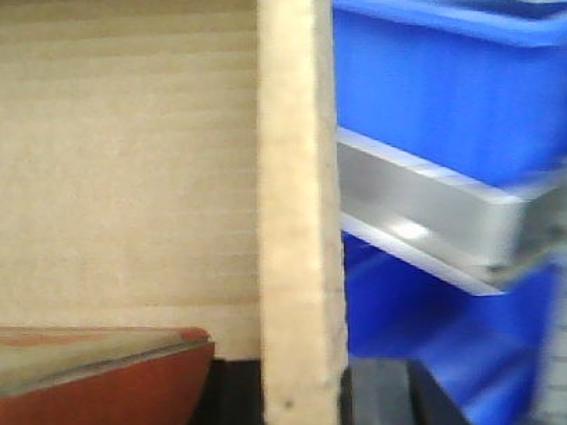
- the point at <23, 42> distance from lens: 0.289 m
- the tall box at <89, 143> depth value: 0.277 m
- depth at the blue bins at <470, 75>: 0.579 m
